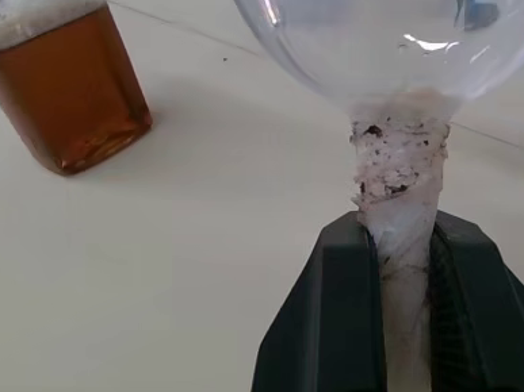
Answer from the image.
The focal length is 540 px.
How wide is the drink at (x=67, y=89), for grasping purposes? Tell me briefly. -> Looks like 0.06 m.
